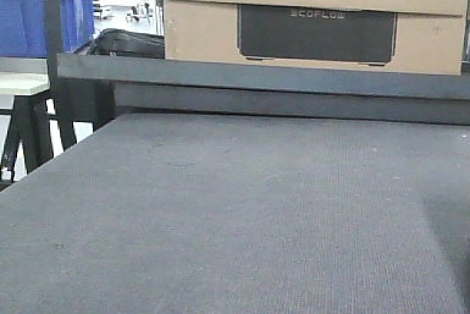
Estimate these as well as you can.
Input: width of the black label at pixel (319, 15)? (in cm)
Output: My estimate is 7 centimeters.
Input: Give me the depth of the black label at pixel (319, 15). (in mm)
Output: Close to 911 millimeters.
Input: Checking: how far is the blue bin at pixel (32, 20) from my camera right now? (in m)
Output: Somewhere near 1.32 meters.
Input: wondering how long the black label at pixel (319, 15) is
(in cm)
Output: Approximately 24 centimeters.
